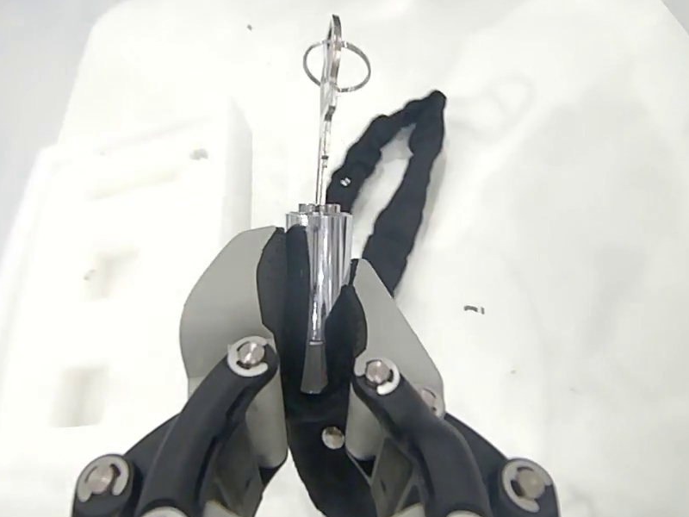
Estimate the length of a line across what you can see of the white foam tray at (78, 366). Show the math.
True size ≈ 29.8 cm
Edges: (38, 501), (163, 127)
Size in the image = √((163 − 38)² + (501 − 127)²) = 394 px
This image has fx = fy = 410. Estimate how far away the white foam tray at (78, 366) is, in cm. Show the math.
Distance = focal length × true size ÷ size in the image = 410 × 29.8 ÷ 394 = 31.0 cm
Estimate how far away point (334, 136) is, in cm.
34.6
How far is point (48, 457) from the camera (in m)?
0.258
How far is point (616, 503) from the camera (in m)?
0.192
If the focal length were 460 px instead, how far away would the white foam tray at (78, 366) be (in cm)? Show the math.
Distance = focal length × true size ÷ size in the image = 460 × 29.8 ÷ 394 = 34.8 cm
